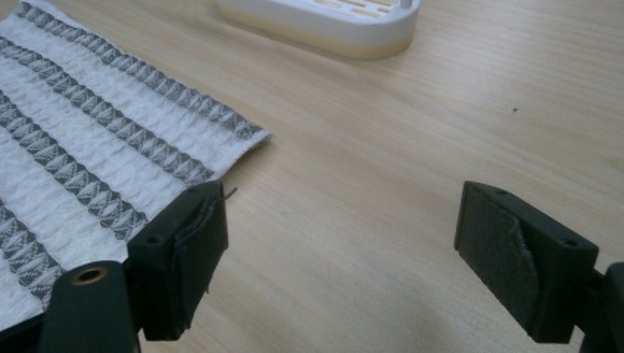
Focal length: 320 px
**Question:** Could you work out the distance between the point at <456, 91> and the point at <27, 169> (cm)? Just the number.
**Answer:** 25.3

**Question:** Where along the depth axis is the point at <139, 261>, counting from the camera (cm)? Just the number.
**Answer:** 6.4

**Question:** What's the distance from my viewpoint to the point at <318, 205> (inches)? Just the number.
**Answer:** 6.0

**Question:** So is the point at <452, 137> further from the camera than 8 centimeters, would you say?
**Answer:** Yes.

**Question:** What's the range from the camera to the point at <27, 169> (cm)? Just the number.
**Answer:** 18.3

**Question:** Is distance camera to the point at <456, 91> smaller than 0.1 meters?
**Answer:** No.

